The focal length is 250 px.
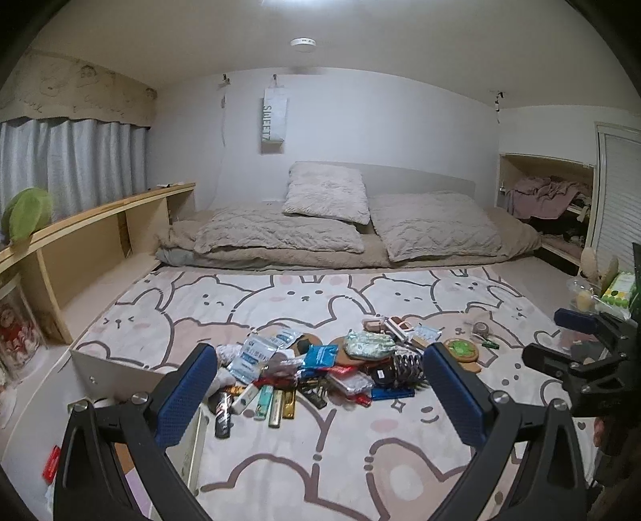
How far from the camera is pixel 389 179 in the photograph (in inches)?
49.81

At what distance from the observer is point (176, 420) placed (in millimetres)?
68

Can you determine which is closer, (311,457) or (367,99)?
(311,457)

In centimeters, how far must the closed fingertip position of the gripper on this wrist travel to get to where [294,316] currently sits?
52.8

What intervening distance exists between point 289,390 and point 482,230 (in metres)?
1.119

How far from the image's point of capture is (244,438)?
1.019 feet

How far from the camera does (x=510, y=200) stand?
1.206 meters

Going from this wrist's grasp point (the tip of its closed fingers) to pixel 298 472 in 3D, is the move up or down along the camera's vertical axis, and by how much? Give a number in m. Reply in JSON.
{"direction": "down", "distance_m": 0.242}

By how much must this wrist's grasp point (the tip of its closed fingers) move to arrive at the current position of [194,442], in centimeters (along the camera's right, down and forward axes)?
(-16.8, 19.5, 11.8)

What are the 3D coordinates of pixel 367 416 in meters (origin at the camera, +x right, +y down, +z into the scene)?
(0.083, 0.239, 0.361)

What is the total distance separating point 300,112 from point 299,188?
0.464 meters

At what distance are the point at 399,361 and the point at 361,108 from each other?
1246mm

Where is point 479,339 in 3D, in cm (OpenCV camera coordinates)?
(41.6, 16.6, 52.0)

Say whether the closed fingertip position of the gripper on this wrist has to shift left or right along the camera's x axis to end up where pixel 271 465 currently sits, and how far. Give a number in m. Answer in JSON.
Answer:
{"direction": "left", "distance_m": 0.066}

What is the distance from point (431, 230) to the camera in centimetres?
98.6

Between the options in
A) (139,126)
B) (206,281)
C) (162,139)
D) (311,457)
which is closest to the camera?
(311,457)

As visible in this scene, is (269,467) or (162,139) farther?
(162,139)

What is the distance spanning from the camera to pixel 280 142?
109.9 cm

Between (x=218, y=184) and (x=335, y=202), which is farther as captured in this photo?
(x=218, y=184)

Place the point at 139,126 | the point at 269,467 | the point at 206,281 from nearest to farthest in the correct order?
the point at 269,467, the point at 206,281, the point at 139,126

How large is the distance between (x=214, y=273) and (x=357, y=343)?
23.55 inches

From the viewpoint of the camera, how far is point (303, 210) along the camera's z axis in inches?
40.20

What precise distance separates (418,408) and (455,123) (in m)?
1.548

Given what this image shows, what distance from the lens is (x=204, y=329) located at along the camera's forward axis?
22.25 inches

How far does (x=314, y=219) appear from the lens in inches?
40.56

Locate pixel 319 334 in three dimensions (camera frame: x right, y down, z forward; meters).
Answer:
(0.003, 0.143, 0.579)

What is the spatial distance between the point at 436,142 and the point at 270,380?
1.466 m
